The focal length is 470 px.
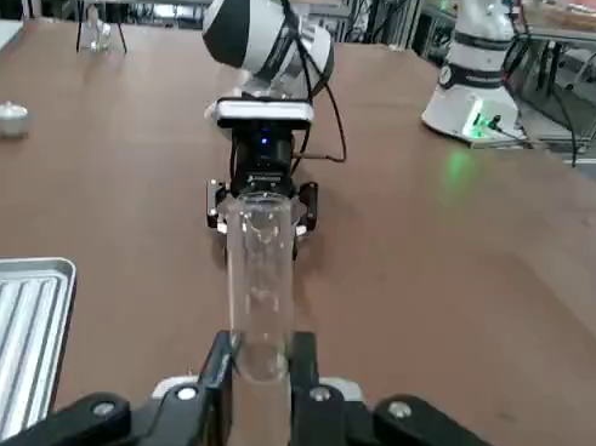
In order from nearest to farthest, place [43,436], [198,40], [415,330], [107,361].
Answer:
1. [43,436]
2. [107,361]
3. [415,330]
4. [198,40]

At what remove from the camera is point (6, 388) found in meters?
0.399

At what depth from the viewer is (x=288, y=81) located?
0.622 meters

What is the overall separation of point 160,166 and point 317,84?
11.16 inches

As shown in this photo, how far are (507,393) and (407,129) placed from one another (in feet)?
2.118

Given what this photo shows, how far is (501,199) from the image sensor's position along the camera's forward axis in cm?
80.3

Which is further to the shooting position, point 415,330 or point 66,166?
point 66,166

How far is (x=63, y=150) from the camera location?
740mm

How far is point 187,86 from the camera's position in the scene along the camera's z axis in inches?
40.69

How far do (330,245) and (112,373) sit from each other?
31.2 centimetres

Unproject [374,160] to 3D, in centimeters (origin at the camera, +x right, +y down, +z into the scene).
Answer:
(14.0, -11.5, 86.0)

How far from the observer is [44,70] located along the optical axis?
100.3 centimetres

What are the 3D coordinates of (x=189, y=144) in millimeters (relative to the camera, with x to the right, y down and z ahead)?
(-188, -137, 813)

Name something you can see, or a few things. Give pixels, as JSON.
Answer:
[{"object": "clear test tube", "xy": [261, 287]}]

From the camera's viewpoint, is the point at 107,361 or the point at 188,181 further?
the point at 188,181

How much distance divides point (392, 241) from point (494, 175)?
1.109 feet

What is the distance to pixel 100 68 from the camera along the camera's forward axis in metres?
1.061

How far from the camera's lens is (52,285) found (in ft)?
1.639
